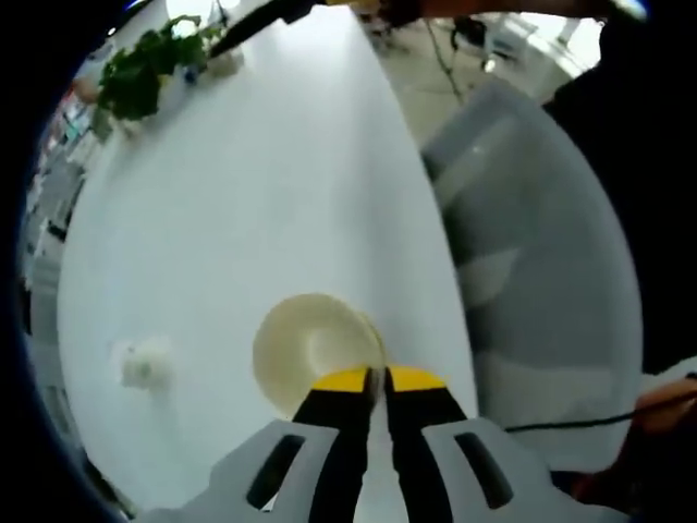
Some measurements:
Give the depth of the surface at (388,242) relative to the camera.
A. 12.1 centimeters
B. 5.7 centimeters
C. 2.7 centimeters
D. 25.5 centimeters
D. 25.5 centimeters
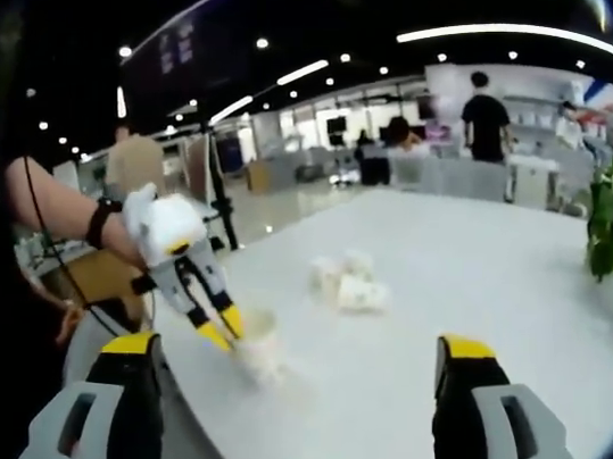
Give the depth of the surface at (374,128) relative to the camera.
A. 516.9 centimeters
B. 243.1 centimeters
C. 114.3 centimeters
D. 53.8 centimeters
A. 516.9 centimeters
